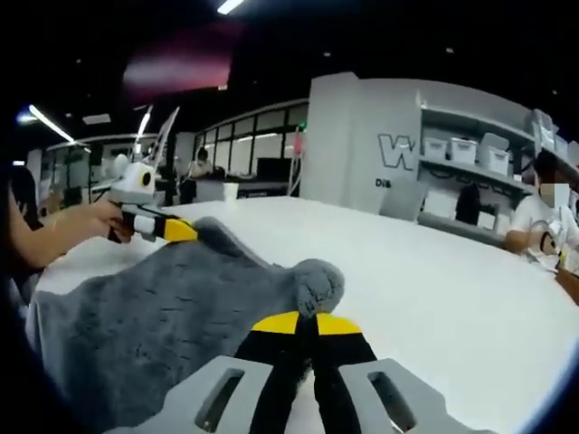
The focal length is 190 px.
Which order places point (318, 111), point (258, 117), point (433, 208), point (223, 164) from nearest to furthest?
1. point (433, 208)
2. point (318, 111)
3. point (258, 117)
4. point (223, 164)

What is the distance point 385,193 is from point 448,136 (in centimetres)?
118.6

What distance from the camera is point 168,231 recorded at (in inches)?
8.59

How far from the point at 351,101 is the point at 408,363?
2.836m

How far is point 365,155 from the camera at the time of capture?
2408 millimetres

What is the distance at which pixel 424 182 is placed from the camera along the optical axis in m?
2.004

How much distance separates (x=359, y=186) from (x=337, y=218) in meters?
2.035

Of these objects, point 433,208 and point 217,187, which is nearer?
point 433,208

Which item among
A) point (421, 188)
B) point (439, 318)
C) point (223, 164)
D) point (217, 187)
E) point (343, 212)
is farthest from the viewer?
point (223, 164)

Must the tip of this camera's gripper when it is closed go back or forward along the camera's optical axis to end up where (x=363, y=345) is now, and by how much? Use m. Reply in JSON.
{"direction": "back", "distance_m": 0.056}

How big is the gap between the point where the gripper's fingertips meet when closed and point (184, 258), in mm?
160

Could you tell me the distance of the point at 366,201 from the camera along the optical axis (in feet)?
8.271

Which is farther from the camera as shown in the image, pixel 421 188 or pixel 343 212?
pixel 421 188

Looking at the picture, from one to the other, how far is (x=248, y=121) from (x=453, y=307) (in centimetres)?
527.1

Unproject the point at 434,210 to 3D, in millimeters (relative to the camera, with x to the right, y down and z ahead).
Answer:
(1398, -168, 1650)

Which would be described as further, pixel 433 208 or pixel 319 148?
pixel 319 148

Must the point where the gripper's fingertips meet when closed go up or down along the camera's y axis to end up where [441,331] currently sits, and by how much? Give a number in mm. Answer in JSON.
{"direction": "down", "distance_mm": 72}

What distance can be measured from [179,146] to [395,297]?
7.160 m

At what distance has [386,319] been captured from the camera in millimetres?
192

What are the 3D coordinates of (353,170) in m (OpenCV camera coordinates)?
(0.733, -0.786, 2.548)

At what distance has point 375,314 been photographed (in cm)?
20.3

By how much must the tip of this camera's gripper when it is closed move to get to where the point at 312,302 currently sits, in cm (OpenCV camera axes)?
(-0.4, -0.6, -1.1)

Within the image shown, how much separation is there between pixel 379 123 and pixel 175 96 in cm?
251.9

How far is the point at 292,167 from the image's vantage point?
2747 mm

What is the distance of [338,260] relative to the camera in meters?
0.346

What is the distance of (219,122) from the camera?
4893 millimetres

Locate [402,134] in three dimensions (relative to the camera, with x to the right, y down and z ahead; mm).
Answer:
(1335, -1218, 2067)
